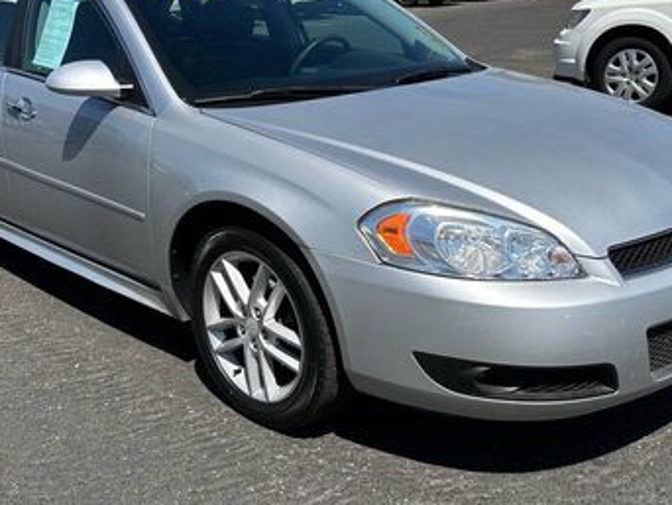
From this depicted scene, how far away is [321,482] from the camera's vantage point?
2950 mm

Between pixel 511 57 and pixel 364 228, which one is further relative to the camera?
pixel 511 57

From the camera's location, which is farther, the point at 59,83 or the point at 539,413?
the point at 59,83

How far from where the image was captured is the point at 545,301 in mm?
2618

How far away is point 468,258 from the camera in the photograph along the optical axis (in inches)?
105

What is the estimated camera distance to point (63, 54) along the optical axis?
12.8 feet

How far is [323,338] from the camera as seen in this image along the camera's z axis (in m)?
2.92

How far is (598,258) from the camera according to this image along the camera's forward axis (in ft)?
8.82

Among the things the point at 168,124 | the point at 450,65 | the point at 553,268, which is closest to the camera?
the point at 553,268

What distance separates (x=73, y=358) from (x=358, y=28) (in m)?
1.85

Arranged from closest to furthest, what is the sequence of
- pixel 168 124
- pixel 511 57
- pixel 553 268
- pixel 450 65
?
pixel 553 268, pixel 168 124, pixel 450 65, pixel 511 57

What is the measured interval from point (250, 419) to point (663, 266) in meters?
1.43

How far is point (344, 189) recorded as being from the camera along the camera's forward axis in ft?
9.20

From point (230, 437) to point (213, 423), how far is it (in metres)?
0.12

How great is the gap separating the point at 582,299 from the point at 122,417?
164 centimetres

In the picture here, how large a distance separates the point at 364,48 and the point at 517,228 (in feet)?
5.27

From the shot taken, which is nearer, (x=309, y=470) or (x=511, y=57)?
(x=309, y=470)

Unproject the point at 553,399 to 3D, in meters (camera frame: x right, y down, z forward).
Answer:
(0.61, 0.41, 2.74)

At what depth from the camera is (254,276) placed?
10.4 ft

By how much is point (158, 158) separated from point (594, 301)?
1.55m

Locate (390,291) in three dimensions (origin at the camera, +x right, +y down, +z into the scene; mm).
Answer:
(151, 109, 2699)

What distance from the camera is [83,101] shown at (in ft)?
12.0

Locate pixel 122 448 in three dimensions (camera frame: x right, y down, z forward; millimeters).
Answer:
(-694, 638, 3138)
